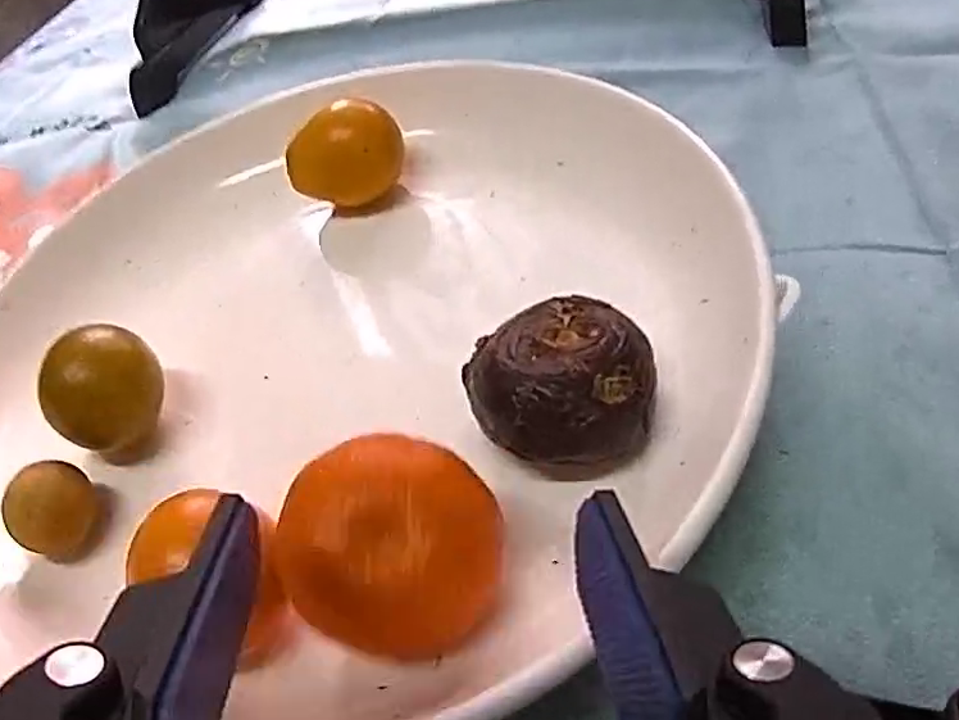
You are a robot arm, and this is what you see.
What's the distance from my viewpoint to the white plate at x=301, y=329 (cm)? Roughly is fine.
25 centimeters
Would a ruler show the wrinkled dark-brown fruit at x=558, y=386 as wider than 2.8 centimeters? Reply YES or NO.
YES
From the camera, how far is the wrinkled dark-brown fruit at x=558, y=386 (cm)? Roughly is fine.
17 centimeters
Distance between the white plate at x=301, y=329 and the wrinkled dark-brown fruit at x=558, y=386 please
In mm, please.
102 millimeters
